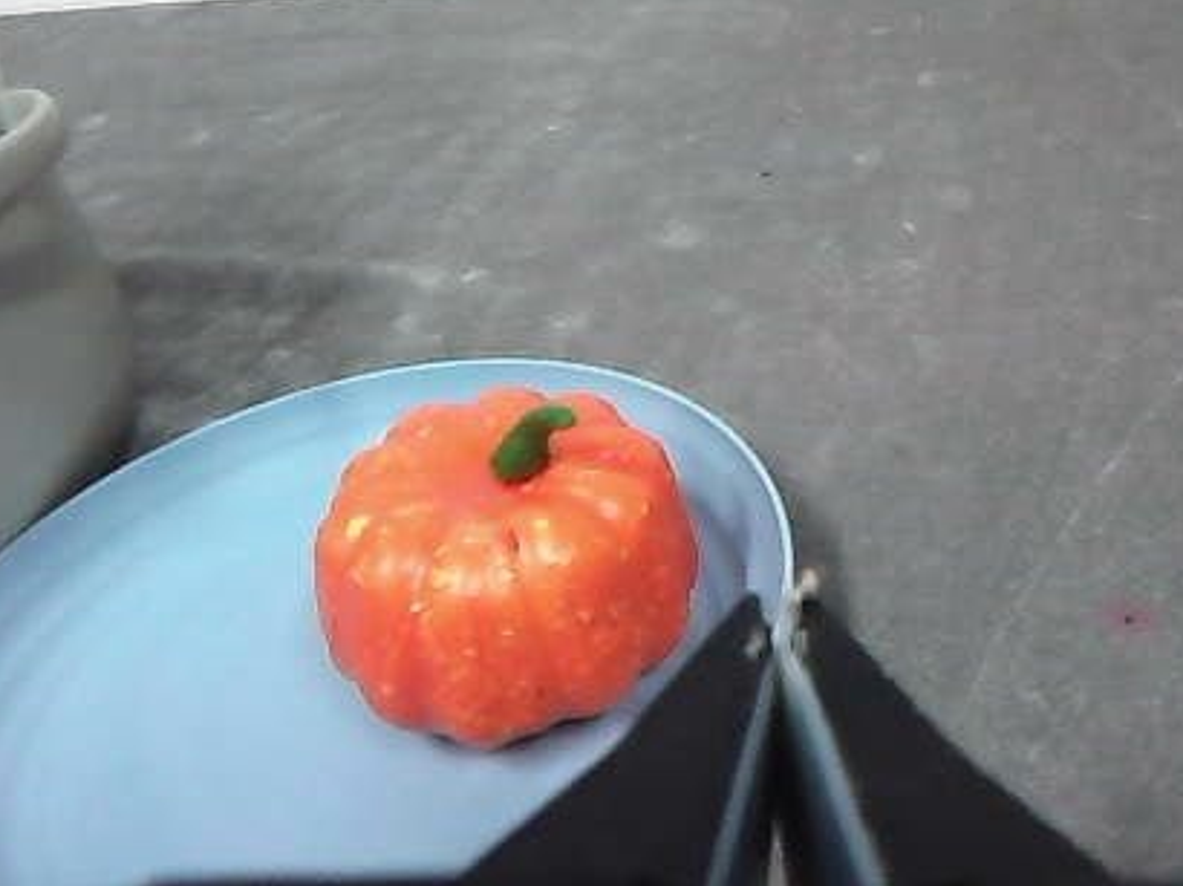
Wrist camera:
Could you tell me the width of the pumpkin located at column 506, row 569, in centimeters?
I'd say 7.8 cm.
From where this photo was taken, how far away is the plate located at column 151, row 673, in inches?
Maybe 12.4 in.
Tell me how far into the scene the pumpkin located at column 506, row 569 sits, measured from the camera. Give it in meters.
0.256 m.
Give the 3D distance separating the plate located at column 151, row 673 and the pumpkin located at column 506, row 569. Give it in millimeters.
~118 mm
